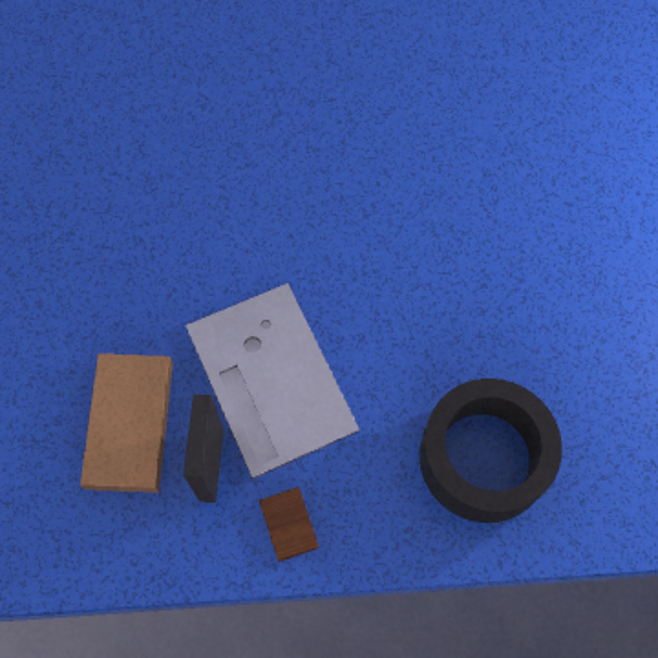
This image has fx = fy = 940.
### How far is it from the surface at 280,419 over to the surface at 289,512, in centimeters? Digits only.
8

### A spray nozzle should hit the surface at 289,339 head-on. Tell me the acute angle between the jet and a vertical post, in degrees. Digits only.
0

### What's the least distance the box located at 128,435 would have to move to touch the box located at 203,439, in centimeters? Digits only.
3

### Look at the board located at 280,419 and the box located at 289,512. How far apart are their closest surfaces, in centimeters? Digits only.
2

